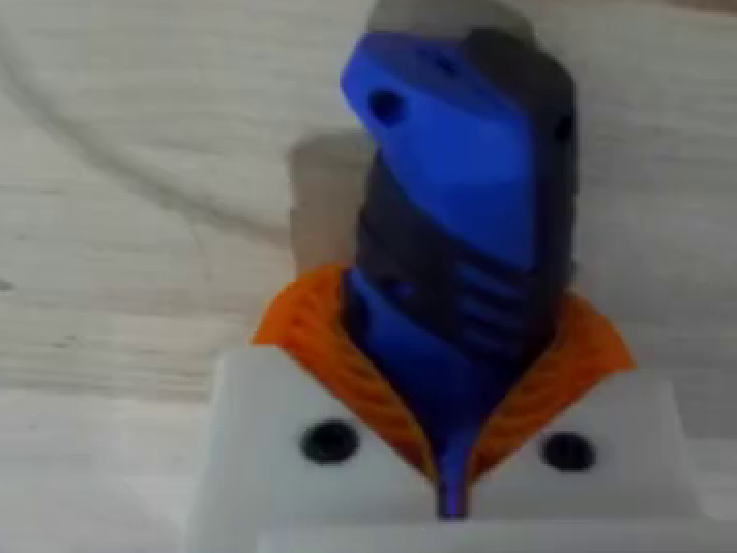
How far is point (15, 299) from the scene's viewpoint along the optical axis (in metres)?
0.211

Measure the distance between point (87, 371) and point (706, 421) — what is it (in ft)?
0.618

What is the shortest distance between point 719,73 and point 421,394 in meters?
0.095

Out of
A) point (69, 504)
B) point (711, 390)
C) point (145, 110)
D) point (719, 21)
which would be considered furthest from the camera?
point (69, 504)

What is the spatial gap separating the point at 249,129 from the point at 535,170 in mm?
67

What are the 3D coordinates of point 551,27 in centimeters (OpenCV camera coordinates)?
(3.8, -5.1, 15.1)

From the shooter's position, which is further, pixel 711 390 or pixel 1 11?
pixel 711 390

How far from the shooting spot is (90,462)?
25.9cm

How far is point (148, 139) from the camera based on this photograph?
17.5cm

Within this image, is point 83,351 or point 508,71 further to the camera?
point 83,351

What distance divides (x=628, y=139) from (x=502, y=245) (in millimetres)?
45

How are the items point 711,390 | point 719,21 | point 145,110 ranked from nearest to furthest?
point 719,21, point 145,110, point 711,390

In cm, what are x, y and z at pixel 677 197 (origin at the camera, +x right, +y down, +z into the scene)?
(7.5, -1.9, 17.7)

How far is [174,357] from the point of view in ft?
0.732

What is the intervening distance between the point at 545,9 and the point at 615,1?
0.046ft

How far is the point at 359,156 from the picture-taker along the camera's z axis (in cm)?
17.5

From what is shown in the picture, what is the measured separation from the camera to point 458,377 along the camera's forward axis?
163 millimetres

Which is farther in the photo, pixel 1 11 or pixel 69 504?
pixel 69 504

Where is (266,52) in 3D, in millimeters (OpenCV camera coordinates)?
(-21, -47, 159)

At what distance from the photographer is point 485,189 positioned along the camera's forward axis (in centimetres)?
14.4

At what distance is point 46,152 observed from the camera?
0.586 feet

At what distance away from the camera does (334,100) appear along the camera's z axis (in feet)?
0.542
